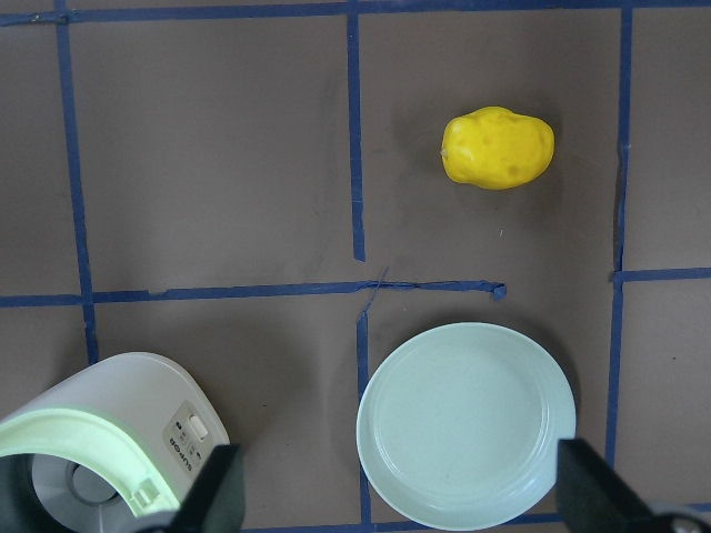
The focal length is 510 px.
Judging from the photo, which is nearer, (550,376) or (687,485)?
(550,376)

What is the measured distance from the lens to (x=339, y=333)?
47.3cm

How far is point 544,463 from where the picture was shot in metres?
0.481

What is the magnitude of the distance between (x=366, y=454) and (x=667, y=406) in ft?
0.965

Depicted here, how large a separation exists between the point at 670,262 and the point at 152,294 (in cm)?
47.4

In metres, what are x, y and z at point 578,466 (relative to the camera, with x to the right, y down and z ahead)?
(0.056, 0.053, 0.132)

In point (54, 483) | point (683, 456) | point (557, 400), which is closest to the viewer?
point (54, 483)

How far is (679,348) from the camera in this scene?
485 mm

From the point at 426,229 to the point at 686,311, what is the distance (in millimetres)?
258

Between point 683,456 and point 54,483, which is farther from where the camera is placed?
point 683,456

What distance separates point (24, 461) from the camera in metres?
0.403

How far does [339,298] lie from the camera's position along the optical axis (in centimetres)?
46.8

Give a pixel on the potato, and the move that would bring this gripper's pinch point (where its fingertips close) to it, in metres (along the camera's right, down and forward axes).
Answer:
(499, 148), offset (0.095, -0.149, 0.238)

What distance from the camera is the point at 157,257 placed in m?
0.457

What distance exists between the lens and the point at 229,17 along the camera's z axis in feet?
1.408

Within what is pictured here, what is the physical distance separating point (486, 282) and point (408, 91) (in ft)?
0.602

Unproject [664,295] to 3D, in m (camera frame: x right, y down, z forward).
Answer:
(0.282, 0.031, 0.477)

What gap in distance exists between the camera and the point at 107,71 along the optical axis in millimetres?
432
